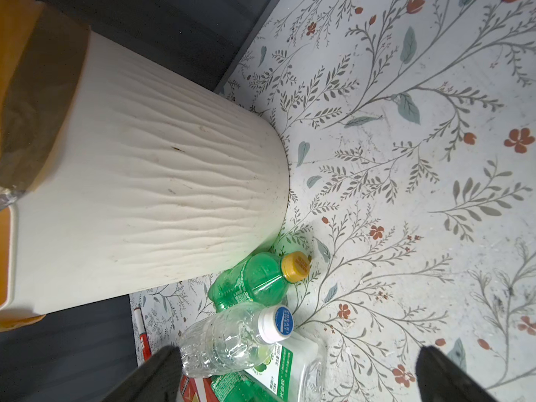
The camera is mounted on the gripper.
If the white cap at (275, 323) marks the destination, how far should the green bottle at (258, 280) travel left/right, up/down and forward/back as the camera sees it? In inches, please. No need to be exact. right by 1, down by 1, back by 2
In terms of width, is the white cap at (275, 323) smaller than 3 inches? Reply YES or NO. YES
